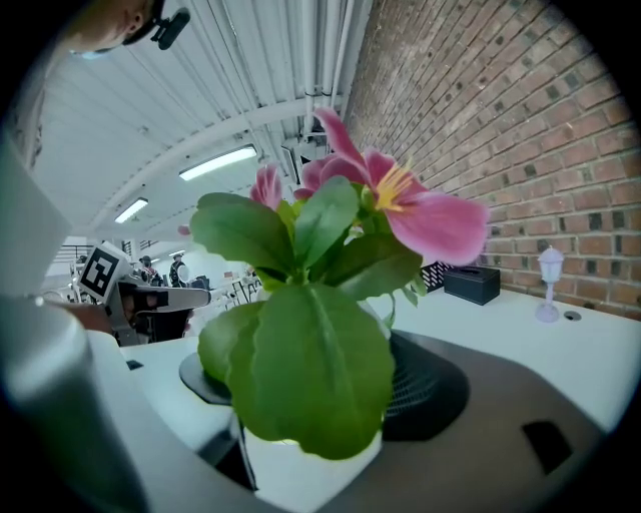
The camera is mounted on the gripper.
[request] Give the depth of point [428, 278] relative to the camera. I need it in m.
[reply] Around 0.60 m.
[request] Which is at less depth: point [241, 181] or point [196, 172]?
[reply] Point [196, 172].
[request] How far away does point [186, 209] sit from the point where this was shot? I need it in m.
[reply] Around 3.36 m.
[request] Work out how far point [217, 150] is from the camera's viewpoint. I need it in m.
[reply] Around 1.87 m.
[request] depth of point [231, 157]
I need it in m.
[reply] Around 1.70 m.
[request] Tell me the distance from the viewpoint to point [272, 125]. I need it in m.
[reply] Around 1.77 m.
